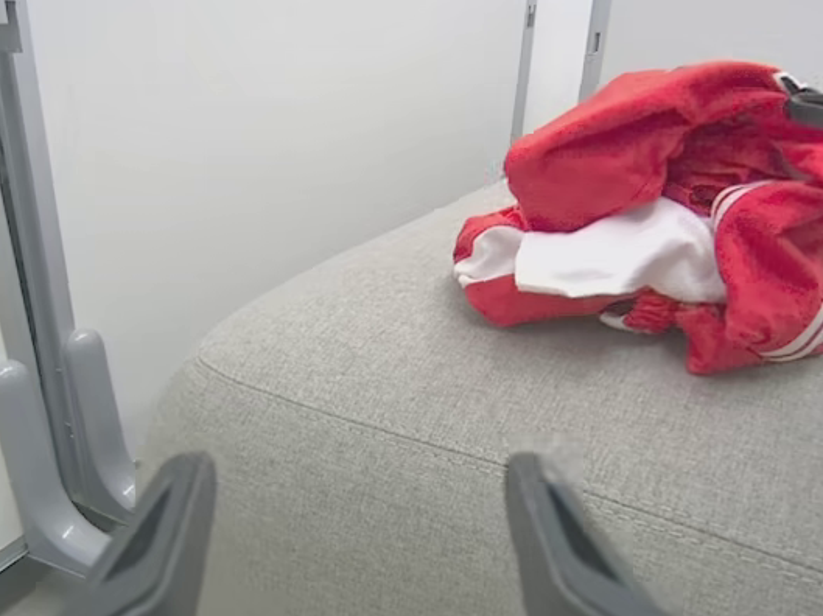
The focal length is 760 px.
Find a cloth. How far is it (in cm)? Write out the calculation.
Position in the image: (685, 136)
Endpoints: (650, 72), (698, 373)
Apparent size = sqrt((698 - 650)^2 + (373 - 72)^2) = 305 px
Real size ≈ 13.4 cm
Distance from the camera = focal length * real size / apparent size = 760 * 13.4 / 305 = 33.4 cm
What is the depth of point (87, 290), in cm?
67.2
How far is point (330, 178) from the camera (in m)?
0.955
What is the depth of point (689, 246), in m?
0.336
